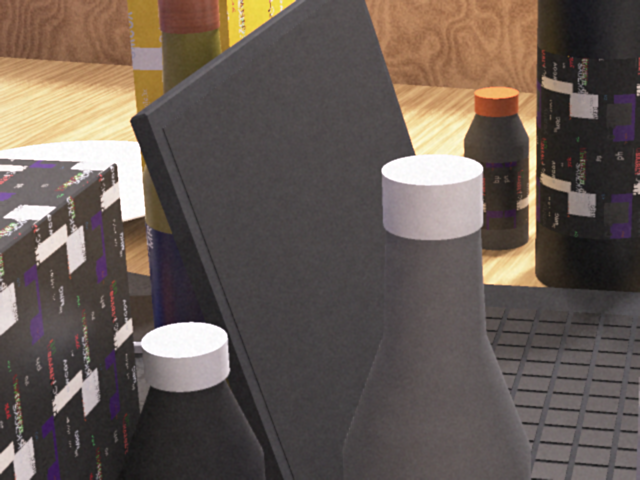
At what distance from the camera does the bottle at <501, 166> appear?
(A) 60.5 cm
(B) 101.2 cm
B
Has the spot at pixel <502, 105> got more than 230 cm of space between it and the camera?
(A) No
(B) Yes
A
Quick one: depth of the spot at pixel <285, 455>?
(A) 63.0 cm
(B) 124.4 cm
A
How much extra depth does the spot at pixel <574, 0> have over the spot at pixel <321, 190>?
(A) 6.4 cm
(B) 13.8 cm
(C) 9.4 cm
B
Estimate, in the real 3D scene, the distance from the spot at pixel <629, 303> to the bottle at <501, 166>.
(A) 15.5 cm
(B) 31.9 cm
A
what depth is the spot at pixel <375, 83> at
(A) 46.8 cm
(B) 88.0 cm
B
